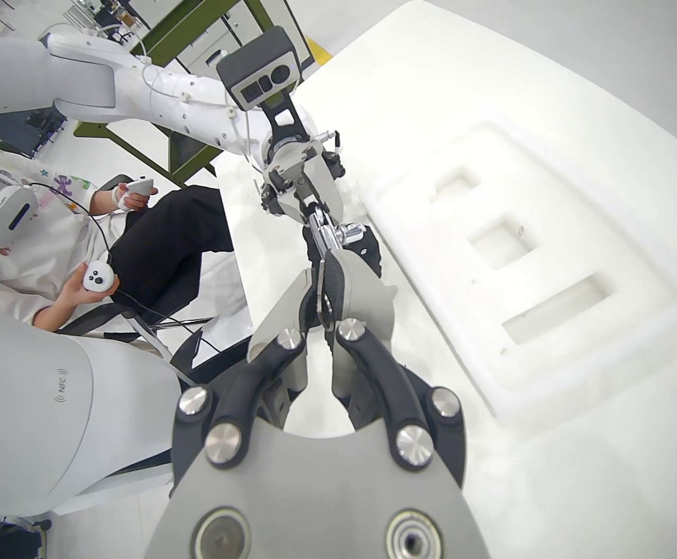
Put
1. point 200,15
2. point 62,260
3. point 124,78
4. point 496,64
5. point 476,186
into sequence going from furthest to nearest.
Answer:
point 200,15 > point 62,260 > point 496,64 > point 124,78 > point 476,186

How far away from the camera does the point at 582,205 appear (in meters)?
0.238

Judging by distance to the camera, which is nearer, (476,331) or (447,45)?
(476,331)

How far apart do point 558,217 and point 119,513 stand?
2037 millimetres

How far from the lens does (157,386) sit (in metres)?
0.410

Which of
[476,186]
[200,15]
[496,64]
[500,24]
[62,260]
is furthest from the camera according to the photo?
[500,24]

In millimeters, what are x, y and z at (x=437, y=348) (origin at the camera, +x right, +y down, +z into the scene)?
(128, 92, 291)

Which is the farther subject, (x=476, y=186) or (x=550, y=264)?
(x=476, y=186)

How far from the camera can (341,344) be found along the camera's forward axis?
8.2cm

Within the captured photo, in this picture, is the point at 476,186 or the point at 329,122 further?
the point at 329,122

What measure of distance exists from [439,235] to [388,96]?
0.314m

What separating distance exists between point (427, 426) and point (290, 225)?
42.7 centimetres

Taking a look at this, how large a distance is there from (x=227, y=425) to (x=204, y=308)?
1.426 metres

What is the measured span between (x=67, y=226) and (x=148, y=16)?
149.6 cm

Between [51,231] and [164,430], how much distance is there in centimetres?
62.5

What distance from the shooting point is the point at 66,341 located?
12.34 inches

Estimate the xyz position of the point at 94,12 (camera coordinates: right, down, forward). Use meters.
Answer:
(-4.024, -4.477, 3.759)

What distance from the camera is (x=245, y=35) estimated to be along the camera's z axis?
1499 millimetres

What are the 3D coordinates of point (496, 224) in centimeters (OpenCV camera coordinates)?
(19.0, -5.2, 27.5)

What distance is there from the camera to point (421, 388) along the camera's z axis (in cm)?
7.6

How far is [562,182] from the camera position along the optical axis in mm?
253

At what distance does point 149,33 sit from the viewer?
0.883 m

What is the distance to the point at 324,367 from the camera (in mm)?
348
